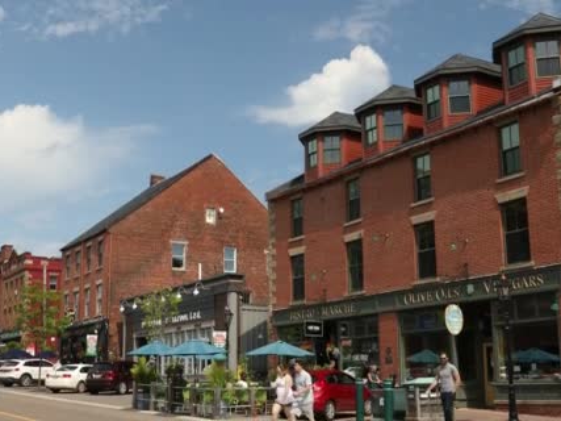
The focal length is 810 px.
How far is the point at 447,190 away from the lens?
2695 centimetres

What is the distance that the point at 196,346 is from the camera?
94.0ft

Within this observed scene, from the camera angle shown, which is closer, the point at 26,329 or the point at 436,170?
the point at 436,170

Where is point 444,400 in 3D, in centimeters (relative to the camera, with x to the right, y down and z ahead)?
(381, 441, 1909)

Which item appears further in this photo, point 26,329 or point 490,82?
point 26,329

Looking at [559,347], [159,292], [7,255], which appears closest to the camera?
[559,347]

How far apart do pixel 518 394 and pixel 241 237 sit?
33669 millimetres

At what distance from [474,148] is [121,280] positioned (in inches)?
1205

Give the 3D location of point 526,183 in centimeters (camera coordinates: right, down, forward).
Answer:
(717, -79, 2409)

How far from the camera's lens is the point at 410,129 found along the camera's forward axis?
30.8m

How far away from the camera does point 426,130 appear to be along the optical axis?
2881 centimetres

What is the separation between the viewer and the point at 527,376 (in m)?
23.6

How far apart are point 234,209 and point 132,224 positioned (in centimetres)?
747

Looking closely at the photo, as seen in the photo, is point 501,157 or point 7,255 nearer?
point 501,157

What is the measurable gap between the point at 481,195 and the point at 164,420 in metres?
11.8

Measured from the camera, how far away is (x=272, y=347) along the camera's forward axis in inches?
1078

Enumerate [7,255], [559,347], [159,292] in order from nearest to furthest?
[559,347] < [159,292] < [7,255]

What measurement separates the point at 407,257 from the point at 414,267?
480 millimetres

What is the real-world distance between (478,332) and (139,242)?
30.3 m

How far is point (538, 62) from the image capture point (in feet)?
82.9

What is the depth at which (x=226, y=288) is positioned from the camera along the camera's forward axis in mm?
37865

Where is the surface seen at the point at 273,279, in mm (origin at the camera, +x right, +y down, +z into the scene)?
(-289, 2996, 35364)

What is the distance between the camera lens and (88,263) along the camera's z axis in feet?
181
